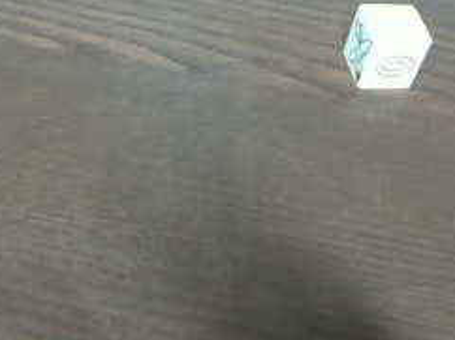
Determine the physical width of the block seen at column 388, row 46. 4.2 centimeters.
